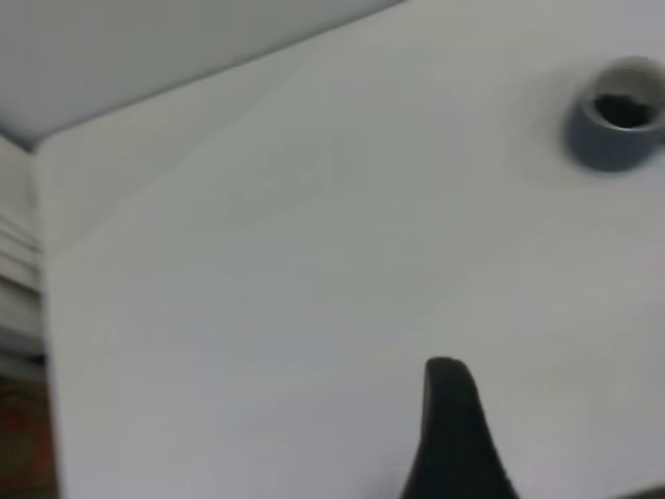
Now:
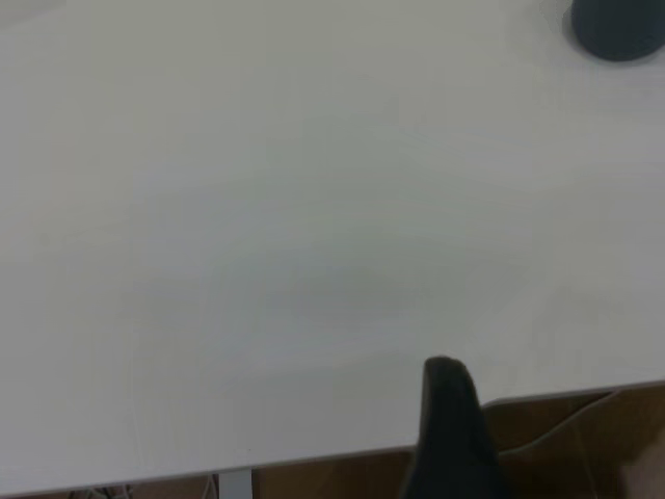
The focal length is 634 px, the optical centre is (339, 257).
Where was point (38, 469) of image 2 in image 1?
out of view
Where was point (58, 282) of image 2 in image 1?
[187, 475]
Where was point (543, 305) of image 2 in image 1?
[586, 428]
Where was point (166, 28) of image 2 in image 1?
[212, 218]
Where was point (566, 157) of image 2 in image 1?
[581, 280]
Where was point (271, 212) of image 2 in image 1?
[340, 379]
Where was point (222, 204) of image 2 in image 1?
[298, 379]
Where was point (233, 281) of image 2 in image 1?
[324, 449]
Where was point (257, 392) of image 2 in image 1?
out of view
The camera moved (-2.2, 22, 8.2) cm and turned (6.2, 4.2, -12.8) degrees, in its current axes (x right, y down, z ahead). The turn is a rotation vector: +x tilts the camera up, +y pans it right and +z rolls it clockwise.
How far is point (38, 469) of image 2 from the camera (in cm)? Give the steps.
In image 1: out of view, so can't triangulate
Estimated depth ≈ 45.7 cm
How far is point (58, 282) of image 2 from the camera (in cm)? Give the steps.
In image 1: (187, 475)
Lens distortion: small
Corrected for the turn = (187, 475) rotated by (-6.2, -4.2, 12.8) degrees = (74, 513)
Disparity in y = 513 - 282 = 231 px
Pixels from centre = 513 - 257 = 256 px
Depth = (focal length × move down - pixels from centre × move ahead) / disparity = (634 × 22 - 256 × 8.2) / 231 = (13948 - 2099.2) / 231 = 11848.8 / 231 = 51.3 cm
